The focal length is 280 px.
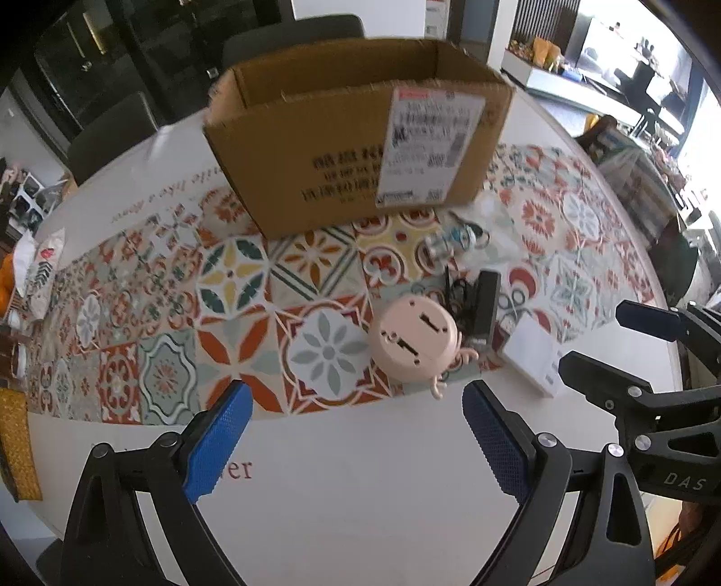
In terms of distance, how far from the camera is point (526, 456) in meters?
0.061

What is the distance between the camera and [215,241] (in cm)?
27.7

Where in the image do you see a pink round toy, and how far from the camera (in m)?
[415, 345], 0.195 m

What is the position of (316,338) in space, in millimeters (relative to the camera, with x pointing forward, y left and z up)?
(236, 36, -28)

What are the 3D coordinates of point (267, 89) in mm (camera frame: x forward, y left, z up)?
(216, 95, 230)

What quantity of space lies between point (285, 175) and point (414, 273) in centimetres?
14.2

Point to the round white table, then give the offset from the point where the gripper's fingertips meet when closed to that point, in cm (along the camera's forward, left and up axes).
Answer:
(361, 496), offset (5.9, -0.3, -12.2)

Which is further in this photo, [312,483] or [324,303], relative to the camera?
[324,303]

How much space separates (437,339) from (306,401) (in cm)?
11.7

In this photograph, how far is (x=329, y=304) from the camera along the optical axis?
24.5 centimetres

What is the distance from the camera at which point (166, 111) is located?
93.5 centimetres

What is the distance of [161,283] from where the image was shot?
265 millimetres

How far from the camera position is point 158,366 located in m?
0.233

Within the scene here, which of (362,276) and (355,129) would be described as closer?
(355,129)

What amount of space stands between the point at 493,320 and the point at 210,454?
8.23 inches

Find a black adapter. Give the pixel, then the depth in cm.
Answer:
(485, 307), 20.9 cm

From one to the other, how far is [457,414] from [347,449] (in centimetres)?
9.5

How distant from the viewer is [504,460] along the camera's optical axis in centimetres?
7.1

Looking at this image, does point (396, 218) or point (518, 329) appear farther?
point (396, 218)

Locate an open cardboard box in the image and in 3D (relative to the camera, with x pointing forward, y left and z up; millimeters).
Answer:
(361, 135), at (168, -3, 119)

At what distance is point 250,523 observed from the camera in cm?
18.1

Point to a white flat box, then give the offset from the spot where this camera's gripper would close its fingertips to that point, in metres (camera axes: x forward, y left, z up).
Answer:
(534,356), offset (0.071, -0.153, -0.009)
